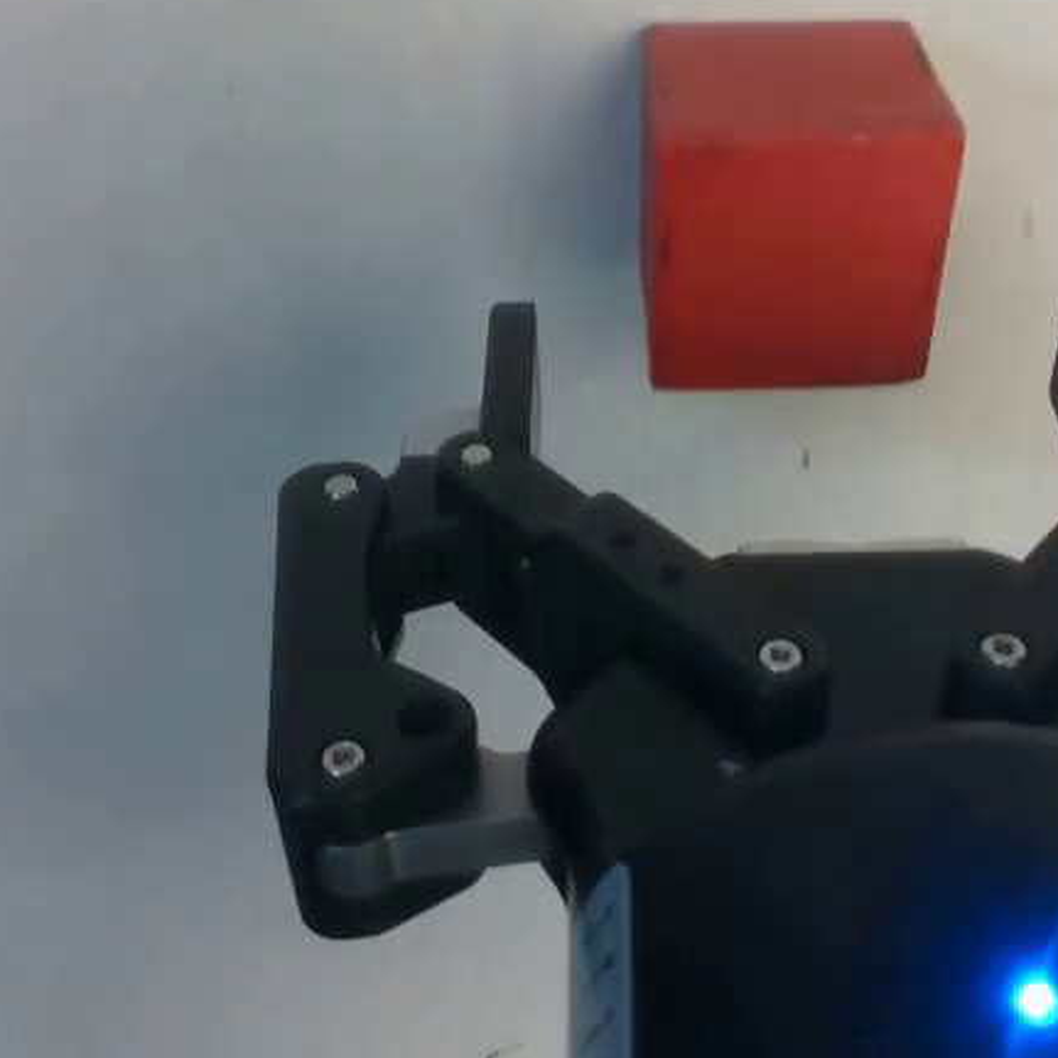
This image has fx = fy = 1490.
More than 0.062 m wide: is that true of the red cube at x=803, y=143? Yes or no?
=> no
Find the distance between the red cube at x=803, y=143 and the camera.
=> It's 23.2 cm away.
